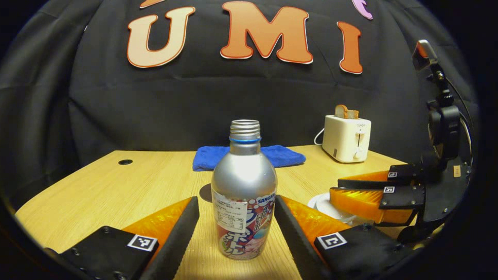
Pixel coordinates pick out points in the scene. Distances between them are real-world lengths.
The Euclidean distance from the point at (336, 36) to the point at (164, 192) measures 0.69 m.
The Euclidean distance from the point at (121, 115) to the white teacup at (321, 203) measures 0.50 m.
The Euclidean distance from the point at (281, 146) to the point at (263, 78) measures 0.21 m.
The Euclidean distance from the point at (343, 70) to the point at (91, 121) measures 0.84 m.
Seen from the camera, the white teacup at (321, 203) lies at a depth of 0.16 m.
The image puts the point at (164, 192) at a depth of 0.23 m.
